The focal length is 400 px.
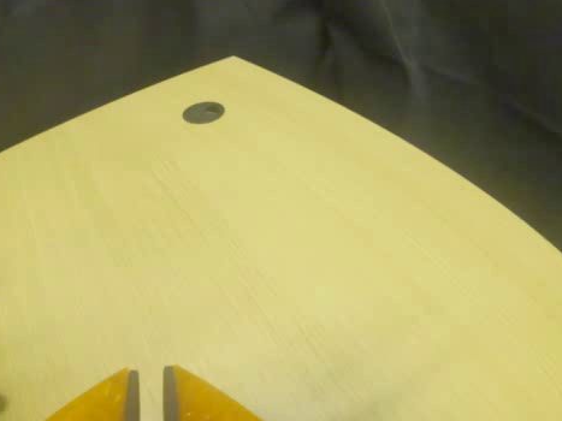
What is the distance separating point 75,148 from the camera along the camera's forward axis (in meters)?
0.463

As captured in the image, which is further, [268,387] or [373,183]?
[373,183]

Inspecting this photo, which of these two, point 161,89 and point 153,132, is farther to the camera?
point 161,89

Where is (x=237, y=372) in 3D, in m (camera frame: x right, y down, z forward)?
(-0.023, 0.127, 0.248)

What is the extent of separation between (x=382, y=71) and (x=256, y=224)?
0.455 meters

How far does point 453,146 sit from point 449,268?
35.6cm

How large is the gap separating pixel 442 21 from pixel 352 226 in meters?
0.406

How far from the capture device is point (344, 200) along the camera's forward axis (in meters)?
0.371

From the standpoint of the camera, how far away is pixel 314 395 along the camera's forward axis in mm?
236

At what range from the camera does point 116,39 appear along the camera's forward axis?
530mm

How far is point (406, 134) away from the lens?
0.658m

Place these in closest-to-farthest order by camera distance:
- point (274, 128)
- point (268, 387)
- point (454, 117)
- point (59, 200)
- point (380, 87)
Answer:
point (268, 387) < point (59, 200) < point (274, 128) < point (454, 117) < point (380, 87)

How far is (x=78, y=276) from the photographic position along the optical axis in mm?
306

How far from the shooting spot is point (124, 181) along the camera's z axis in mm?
404

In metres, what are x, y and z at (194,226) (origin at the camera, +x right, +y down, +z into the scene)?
(-0.079, 0.017, 0.350)

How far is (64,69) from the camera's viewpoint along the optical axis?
1.643 feet

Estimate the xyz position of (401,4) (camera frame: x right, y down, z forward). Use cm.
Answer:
(22.4, -35.3, 51.5)

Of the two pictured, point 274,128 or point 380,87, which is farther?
point 380,87

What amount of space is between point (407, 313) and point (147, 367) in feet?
0.653

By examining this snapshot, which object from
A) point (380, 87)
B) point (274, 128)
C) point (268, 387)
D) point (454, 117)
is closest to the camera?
point (268, 387)

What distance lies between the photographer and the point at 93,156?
44.5cm

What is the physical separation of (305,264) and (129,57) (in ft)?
1.621

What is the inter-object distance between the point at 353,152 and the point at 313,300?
207 mm
